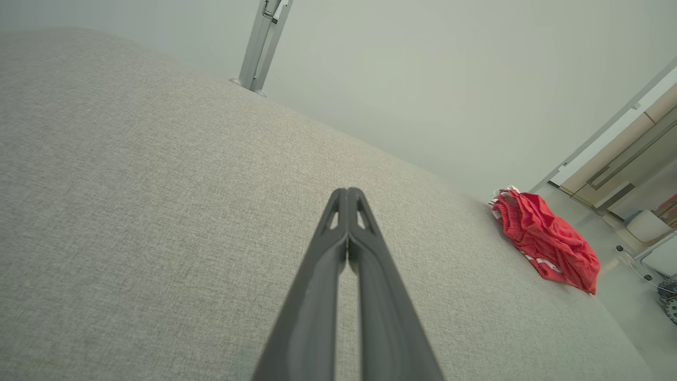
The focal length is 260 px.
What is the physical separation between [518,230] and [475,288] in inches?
7.28

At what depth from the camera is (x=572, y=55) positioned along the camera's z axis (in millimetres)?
630

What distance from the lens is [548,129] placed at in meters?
0.745

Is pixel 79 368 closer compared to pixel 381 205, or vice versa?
pixel 79 368

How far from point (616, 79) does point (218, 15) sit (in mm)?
1046

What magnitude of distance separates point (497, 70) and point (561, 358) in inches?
25.47

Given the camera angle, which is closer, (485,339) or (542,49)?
(485,339)

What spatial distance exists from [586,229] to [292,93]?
10.039 ft

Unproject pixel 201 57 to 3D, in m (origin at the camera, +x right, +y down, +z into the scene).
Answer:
(-0.350, -0.317, 0.643)

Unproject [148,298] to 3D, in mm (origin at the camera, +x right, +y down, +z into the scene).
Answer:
(-115, 71, 150)

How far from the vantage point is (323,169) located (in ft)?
1.055

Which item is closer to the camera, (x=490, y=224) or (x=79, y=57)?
(x=79, y=57)

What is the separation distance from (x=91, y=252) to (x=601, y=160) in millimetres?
4118

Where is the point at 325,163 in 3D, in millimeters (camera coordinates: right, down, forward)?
(-18, -24, 333)

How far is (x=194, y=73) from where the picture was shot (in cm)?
36.4

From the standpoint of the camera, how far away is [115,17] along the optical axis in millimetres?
580

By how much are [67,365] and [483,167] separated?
0.940 m

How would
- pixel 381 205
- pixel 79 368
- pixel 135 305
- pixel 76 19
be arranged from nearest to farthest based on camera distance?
1. pixel 79 368
2. pixel 135 305
3. pixel 381 205
4. pixel 76 19

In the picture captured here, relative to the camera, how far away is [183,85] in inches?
12.67

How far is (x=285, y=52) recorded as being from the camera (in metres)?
0.643

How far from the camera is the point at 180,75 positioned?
340mm

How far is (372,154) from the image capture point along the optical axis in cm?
43.3

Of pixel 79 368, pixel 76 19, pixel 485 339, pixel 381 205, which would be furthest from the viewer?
pixel 76 19
